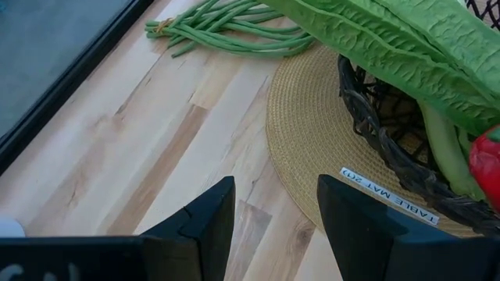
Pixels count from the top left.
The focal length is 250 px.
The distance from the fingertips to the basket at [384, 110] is 224 mm.
